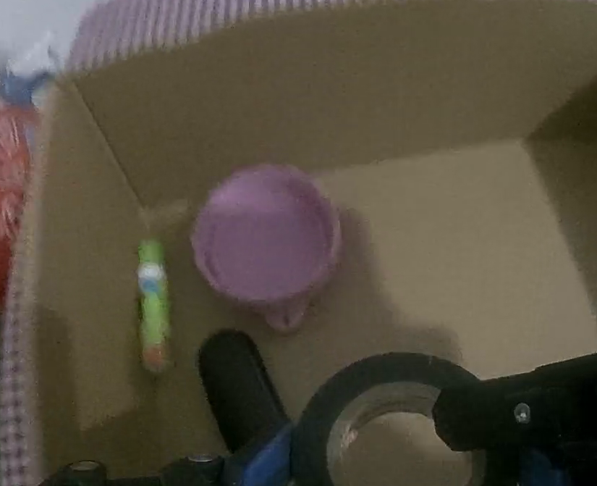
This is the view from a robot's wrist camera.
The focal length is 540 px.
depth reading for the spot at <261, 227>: 26.5 centimeters
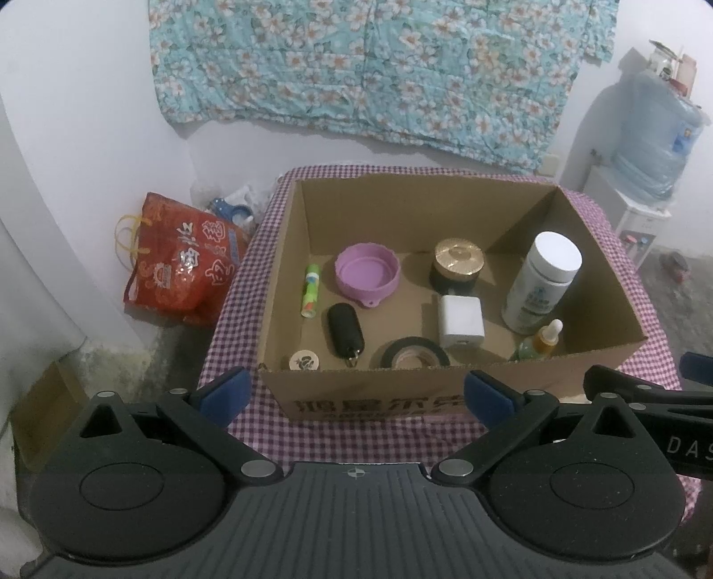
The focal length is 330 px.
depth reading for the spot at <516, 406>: 9.2 centimeters
